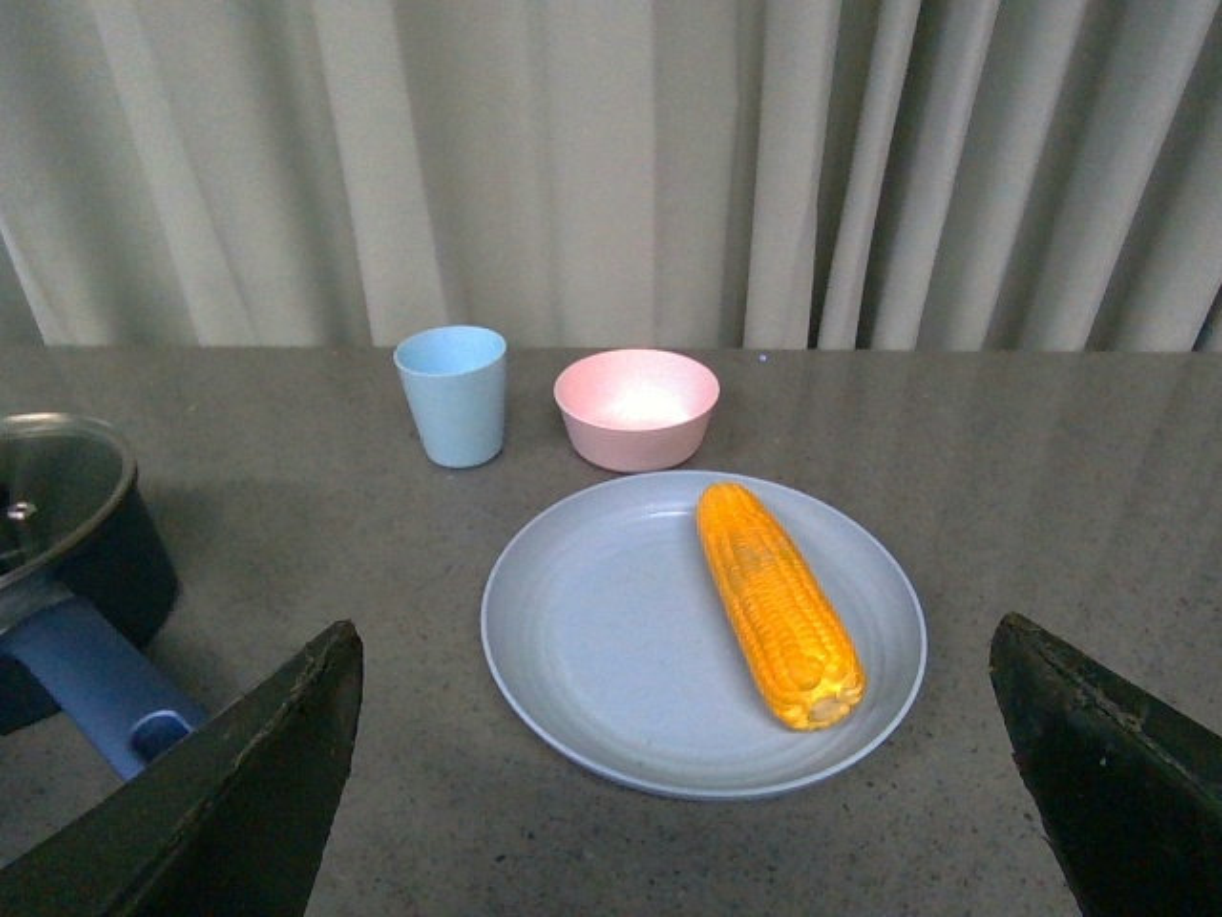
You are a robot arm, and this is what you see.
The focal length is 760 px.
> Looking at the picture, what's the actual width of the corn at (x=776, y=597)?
Approx. 4.7 centimetres.
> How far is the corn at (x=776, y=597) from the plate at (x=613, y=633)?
Approx. 9.2 centimetres.
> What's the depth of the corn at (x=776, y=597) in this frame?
Approx. 36.6 centimetres.
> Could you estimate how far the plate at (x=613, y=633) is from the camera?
Approx. 40.8 centimetres.
